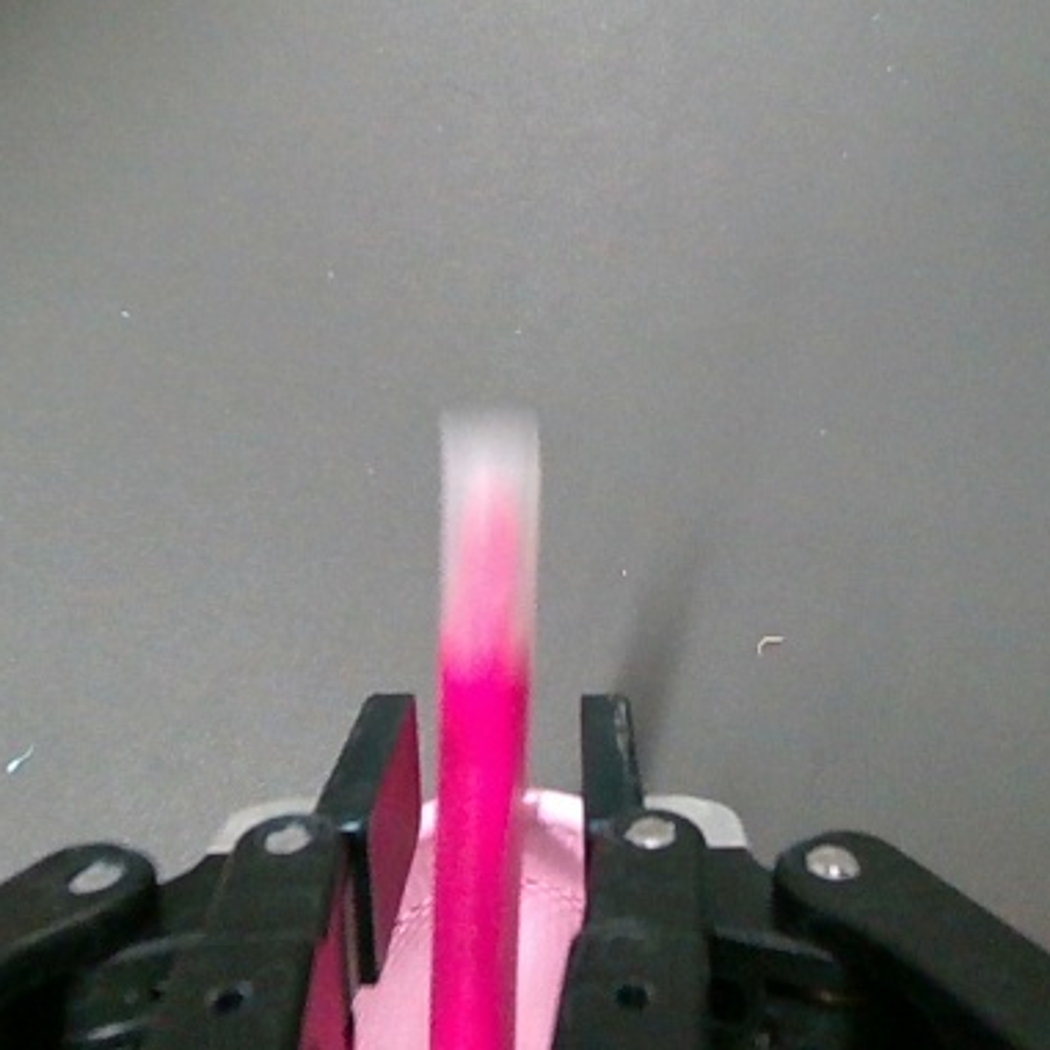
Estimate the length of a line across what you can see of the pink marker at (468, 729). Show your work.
Actual size ≈ 1.3 cm
Edge pixels: (438, 729), (526, 731)
Size in the image = √((526 - 438)² + (731 - 729)²) = 88 px
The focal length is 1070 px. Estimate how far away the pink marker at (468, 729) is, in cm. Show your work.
Depth = focal length × actual size / size in the image = 1070 × 1.3 / 88 = 15.8 cm
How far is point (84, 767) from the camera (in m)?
0.28
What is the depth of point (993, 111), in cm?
41.2
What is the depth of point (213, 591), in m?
0.30
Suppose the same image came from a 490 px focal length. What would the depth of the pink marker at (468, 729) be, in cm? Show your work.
Depth = focal length × actual size / size in the image = 490 × 1.3 / 88 = 7.2 cm
